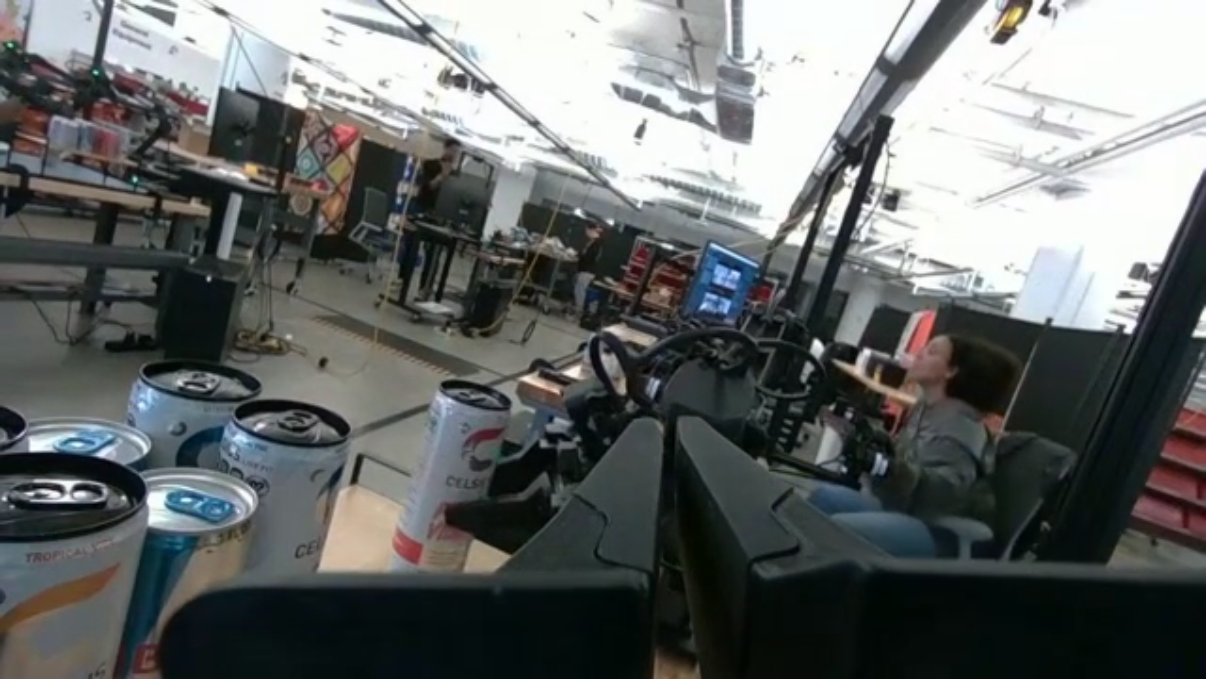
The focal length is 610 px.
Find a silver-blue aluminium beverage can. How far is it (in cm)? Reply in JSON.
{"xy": [202, 502], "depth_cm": 24.7}
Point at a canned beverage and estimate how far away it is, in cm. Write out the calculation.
Pixel: (472, 408)
Opposite edges: (417, 472), (486, 491)
Size in pixels = sqrt((486 - 417)^2 + (491 - 472)^2) = 72 px
Physical size: about 5.0 cm
Distance = focal length * physical size / size in pixels = 610 * 5.0 / 72 = 42.4 cm
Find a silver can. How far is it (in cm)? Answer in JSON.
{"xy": [287, 434], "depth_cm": 28.4}
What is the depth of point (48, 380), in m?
2.618
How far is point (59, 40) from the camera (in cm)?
348.9
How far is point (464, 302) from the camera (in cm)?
563.8
